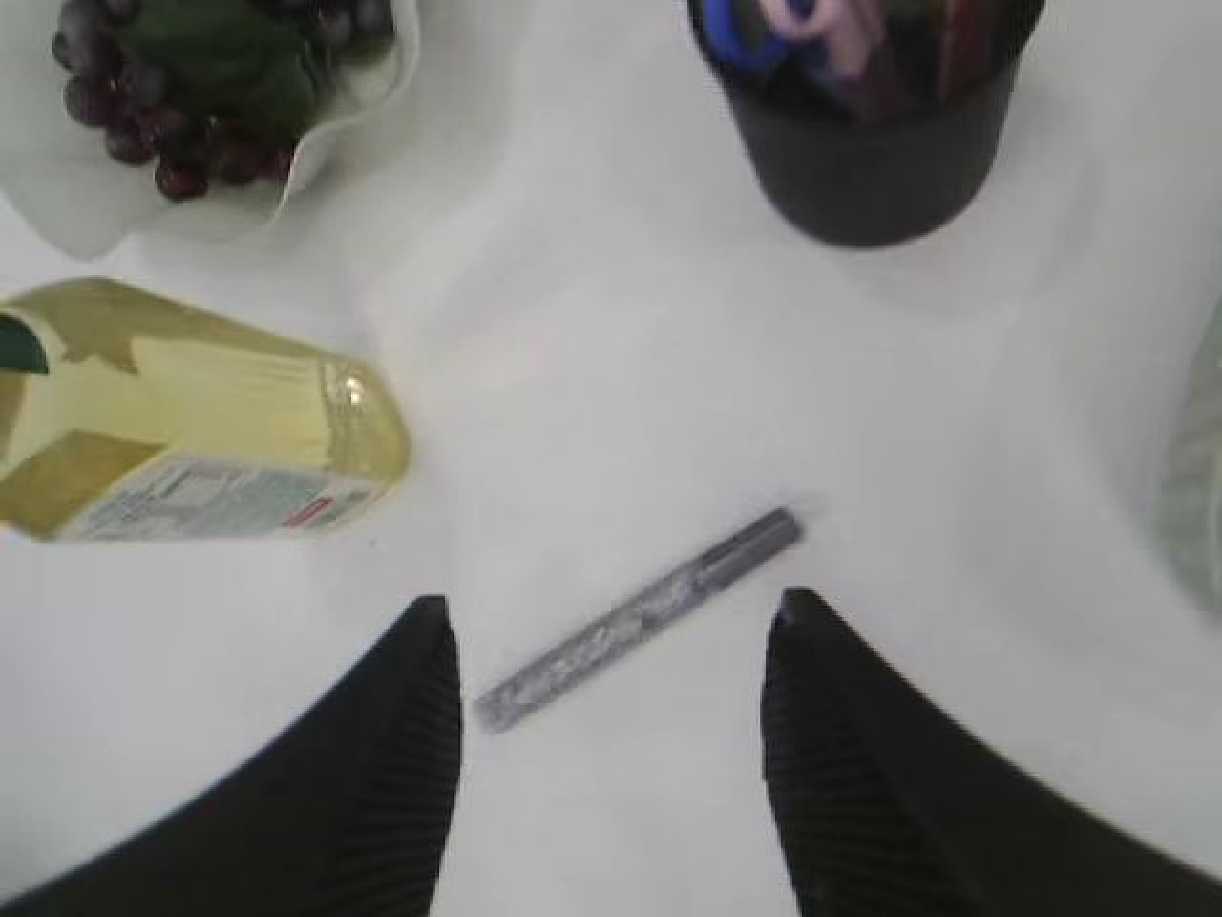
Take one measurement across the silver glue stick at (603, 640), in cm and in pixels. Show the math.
Actual span: about 12.9 cm
Edges: (478, 723), (796, 515)
Span in pixels = sqrt((796 - 478)^2 + (723 - 515)^2) = 380 px
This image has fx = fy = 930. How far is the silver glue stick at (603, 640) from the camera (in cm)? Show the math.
Depth = focal length * actual span / span in pixels = 930 * 12.9 / 380 = 31.6 cm
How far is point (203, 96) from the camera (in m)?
0.356
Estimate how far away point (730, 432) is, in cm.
31.6
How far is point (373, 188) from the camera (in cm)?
36.8
